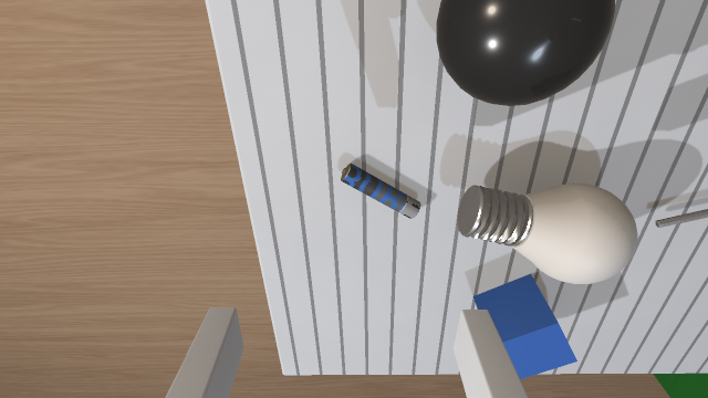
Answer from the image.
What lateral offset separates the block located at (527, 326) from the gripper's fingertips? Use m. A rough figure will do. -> Right: 0.10 m
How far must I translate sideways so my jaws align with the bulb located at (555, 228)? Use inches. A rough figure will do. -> Right: 4 in
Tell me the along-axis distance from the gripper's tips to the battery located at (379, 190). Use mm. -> 81 mm
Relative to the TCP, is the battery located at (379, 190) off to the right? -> Yes
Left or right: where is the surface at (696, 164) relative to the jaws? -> Right
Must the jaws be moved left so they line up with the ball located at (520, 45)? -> No
